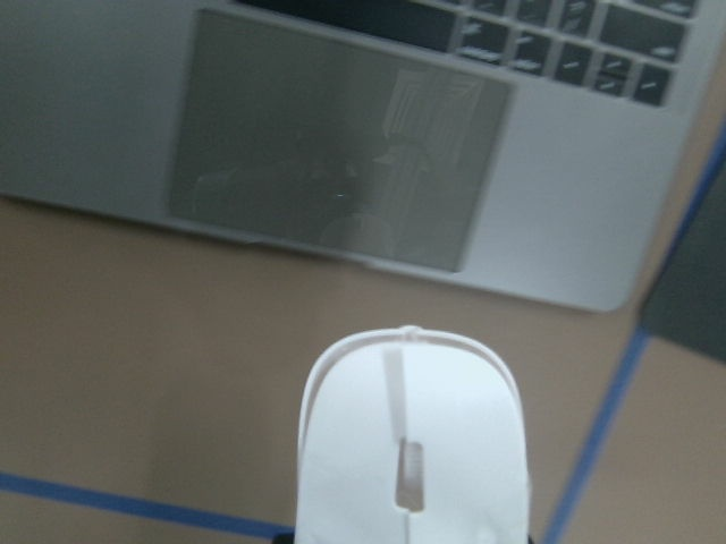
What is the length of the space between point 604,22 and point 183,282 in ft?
0.72

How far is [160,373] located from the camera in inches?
10.15

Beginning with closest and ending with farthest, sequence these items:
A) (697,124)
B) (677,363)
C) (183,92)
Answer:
(183,92) < (697,124) < (677,363)

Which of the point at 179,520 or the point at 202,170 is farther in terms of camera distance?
the point at 179,520

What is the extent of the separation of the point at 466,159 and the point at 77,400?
22.0cm

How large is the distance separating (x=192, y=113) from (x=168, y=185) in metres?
0.03

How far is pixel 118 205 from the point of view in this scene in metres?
0.23

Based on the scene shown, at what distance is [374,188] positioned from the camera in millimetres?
234

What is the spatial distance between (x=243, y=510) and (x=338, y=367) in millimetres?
161

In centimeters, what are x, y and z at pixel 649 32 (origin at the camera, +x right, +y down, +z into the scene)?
(12.3, -10.4, 22.5)

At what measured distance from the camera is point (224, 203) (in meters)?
0.23

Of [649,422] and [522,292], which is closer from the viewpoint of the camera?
[522,292]

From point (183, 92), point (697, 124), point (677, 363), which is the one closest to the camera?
point (183, 92)

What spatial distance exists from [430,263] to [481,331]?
4.7 centimetres

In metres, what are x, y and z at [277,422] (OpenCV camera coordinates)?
(-0.044, 0.075, 0.268)

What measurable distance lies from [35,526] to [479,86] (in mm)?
311

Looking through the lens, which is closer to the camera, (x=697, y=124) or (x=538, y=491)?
(x=697, y=124)

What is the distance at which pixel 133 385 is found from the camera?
25.9cm

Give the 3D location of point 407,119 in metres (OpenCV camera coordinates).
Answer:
(0.019, -0.067, 0.227)

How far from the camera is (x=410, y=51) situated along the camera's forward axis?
0.22 meters

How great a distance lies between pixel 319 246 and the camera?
0.24 m

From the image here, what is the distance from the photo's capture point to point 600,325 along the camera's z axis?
0.877 ft

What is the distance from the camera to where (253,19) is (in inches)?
8.40
